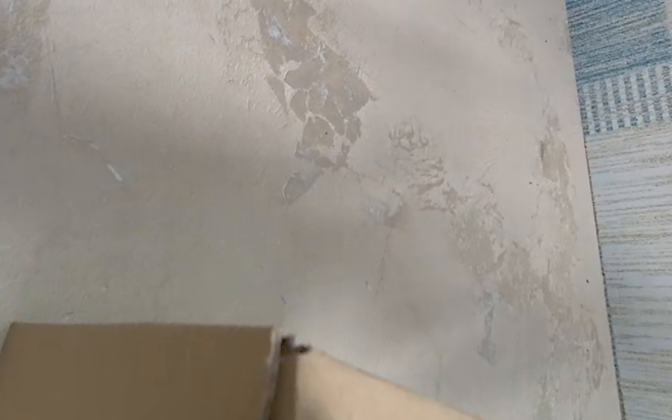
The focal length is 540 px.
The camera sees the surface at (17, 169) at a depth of 7.9 inches.
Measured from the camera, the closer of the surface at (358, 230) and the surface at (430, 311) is the surface at (358, 230).
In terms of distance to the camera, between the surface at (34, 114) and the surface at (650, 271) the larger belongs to the surface at (650, 271).
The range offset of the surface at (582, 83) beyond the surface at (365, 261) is 16.5 inches.
